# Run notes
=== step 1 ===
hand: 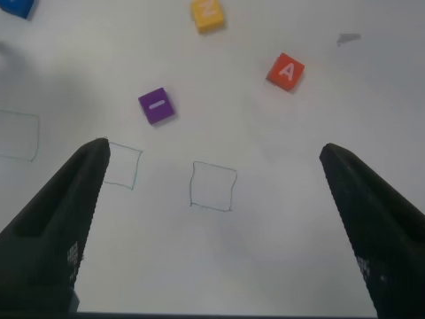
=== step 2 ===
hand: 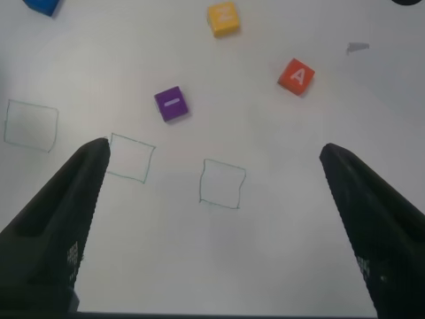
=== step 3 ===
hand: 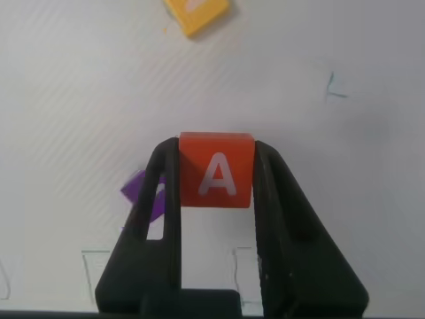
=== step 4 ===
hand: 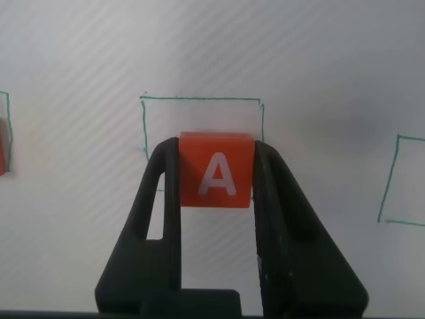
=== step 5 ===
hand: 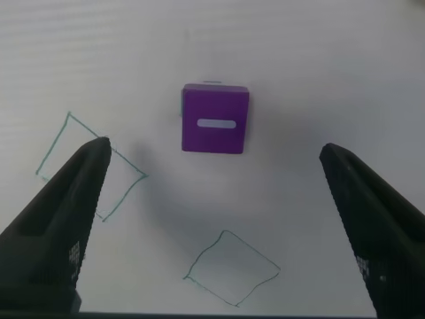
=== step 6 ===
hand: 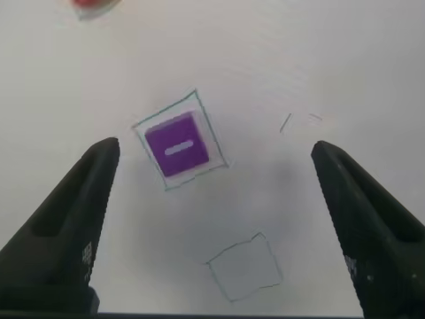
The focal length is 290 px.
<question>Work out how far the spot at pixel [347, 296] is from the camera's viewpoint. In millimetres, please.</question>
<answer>237</answer>
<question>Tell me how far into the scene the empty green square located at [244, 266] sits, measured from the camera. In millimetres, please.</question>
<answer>219</answer>
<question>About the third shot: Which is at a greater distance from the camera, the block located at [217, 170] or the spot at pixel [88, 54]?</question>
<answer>spot at pixel [88, 54]</answer>
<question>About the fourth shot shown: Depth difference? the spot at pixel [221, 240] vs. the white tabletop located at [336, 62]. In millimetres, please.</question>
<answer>22</answer>
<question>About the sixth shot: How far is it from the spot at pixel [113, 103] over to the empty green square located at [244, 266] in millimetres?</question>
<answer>151</answer>
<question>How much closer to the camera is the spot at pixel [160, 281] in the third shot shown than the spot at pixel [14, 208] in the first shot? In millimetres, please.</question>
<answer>231</answer>
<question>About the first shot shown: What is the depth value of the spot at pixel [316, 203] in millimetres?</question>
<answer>337</answer>
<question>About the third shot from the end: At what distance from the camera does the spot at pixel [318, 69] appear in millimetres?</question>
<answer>133</answer>
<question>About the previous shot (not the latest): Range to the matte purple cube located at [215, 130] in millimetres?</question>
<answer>134</answer>
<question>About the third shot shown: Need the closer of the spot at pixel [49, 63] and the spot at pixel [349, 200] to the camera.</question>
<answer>spot at pixel [49, 63]</answer>
